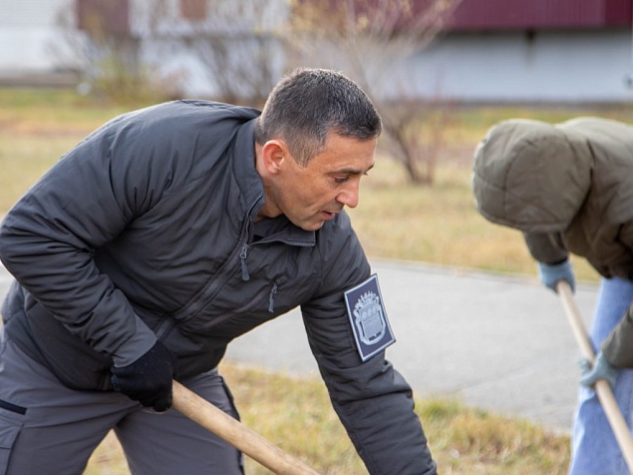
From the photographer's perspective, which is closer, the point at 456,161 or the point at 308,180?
the point at 308,180

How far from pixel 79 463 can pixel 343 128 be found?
4.88 feet

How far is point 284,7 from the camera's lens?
32497 mm

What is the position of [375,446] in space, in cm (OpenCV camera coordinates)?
(16, 57, 556)

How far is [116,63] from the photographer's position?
137ft

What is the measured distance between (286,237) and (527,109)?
33503 millimetres

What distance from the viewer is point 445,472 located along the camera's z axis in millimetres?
8019

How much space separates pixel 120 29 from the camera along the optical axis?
140ft

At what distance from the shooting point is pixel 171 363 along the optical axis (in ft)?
17.2

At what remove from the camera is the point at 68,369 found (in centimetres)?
544

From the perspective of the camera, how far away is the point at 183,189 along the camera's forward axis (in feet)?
16.4

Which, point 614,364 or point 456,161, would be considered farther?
point 456,161

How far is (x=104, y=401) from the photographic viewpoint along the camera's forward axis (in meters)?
5.62

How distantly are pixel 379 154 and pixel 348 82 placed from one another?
19344mm

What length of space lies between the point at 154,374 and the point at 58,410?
558mm

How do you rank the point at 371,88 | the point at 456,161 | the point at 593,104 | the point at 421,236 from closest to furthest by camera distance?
the point at 421,236
the point at 371,88
the point at 456,161
the point at 593,104

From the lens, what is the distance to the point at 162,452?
579cm

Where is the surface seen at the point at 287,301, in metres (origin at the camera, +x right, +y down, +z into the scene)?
(-0.08, 0.17, 5.37)

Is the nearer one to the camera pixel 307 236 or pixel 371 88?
pixel 307 236

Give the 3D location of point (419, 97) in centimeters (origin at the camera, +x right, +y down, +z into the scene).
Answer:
(113, -154, 2248)

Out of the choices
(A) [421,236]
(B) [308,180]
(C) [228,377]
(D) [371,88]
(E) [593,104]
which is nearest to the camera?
(B) [308,180]

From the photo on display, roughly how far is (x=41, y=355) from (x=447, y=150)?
22.6m

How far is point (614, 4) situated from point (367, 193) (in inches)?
726
